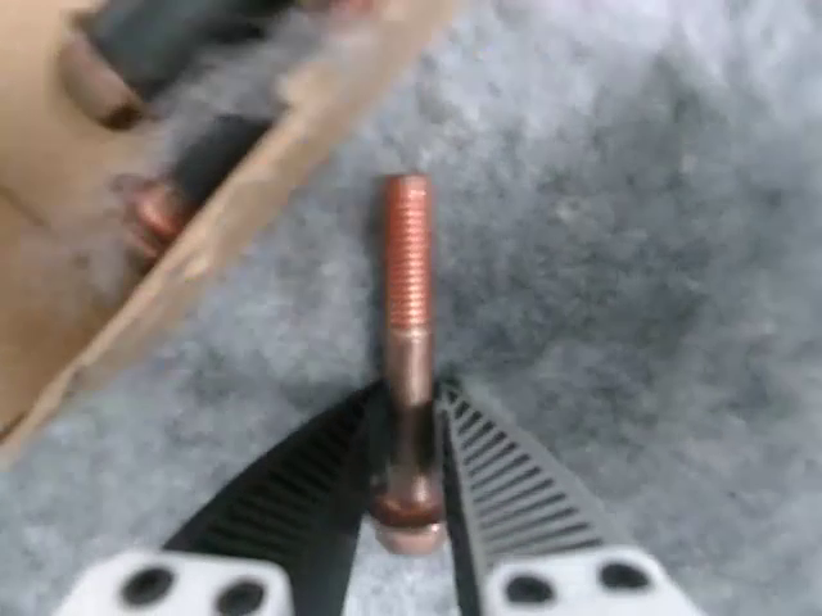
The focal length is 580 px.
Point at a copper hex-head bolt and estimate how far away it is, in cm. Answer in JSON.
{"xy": [406, 507], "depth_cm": 11.4}
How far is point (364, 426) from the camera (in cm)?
11.0
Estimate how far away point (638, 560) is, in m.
0.072
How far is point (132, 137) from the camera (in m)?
0.111
